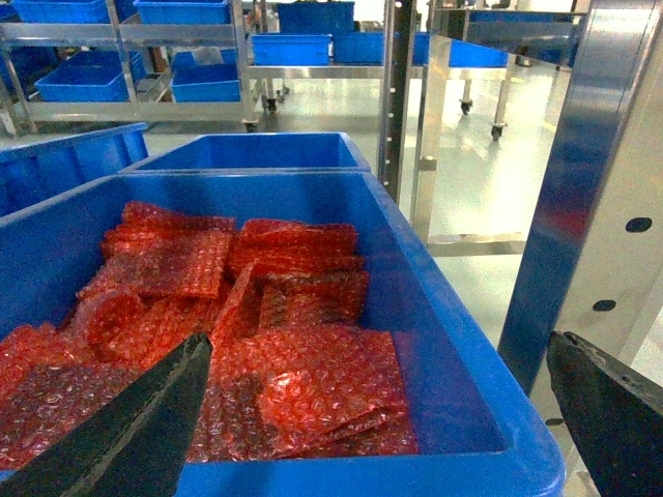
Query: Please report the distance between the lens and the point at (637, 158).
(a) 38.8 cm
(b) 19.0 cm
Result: (b)
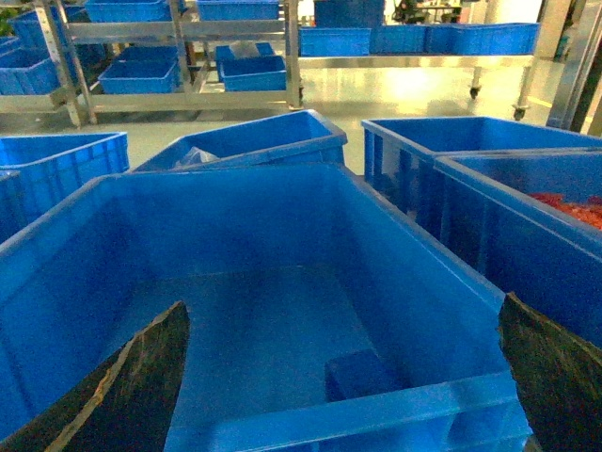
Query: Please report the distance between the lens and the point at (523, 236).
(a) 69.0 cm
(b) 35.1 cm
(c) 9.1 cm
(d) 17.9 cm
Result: (b)
